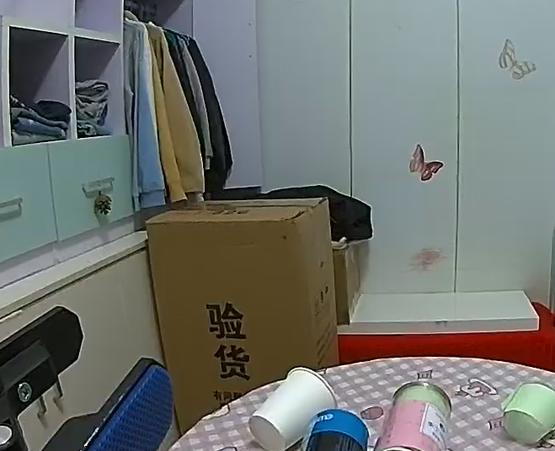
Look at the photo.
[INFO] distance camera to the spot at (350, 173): 1.91 meters
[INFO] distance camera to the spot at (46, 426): 0.96 meters
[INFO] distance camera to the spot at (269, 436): 0.53 meters
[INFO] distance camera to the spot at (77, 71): 1.47 meters
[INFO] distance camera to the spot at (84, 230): 1.30 meters
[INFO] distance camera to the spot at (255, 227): 1.26 meters
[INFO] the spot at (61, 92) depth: 1.25 meters
